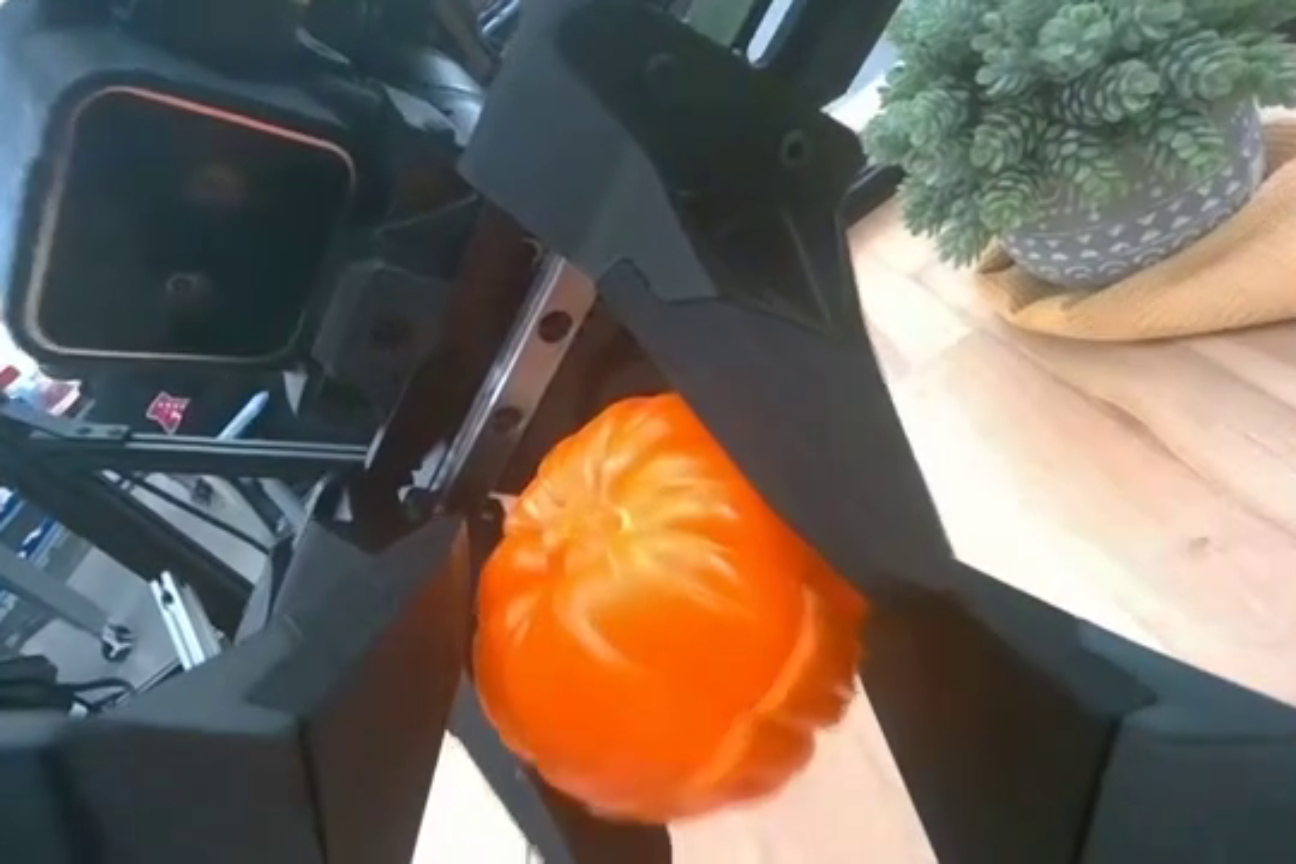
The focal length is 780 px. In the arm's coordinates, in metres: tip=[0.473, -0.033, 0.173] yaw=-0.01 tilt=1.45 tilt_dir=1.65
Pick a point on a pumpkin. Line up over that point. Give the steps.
Pumpkin: pixel (668, 644)
Spot straight below the gripper: (668, 556)
Error right in the picture ≈ 0.001 m
Error up in the picture ≈ -0.021 m
Picture right, in the arm's axes = (cos(yaw), sin(yaw)) = (cos(-0.01), sin(-0.01)) = (1.000, -0.010)
Picture up, in the arm's axes = (-sin(yaw), cos(yaw)) = (0.010, 1.000)
Move = error right * picture right + error up * picture up = 0.001 * (1.000, -0.010) + (-0.021) * (0.010, 1.000) = (0.001, -0.021) m
Target = tip + move = (0.473, -0.033) + (0.001, -0.021) = (0.474, -0.054) m
Length of the move = sqrt(0.001^2 + (-0.021)^2) = 0.021 m
Already lined up (within 0.02 m)? 0.021 >= 0.02, so no
